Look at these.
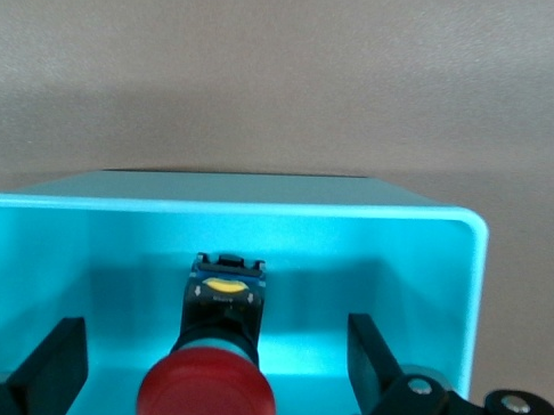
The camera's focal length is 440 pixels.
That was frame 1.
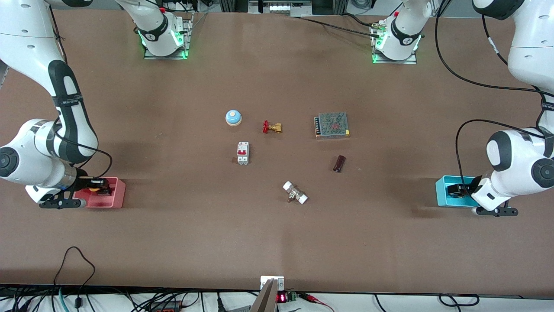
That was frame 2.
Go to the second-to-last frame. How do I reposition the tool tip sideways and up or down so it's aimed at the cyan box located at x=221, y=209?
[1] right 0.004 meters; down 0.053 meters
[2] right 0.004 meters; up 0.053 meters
2
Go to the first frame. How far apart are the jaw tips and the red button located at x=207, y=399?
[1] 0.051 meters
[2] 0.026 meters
1
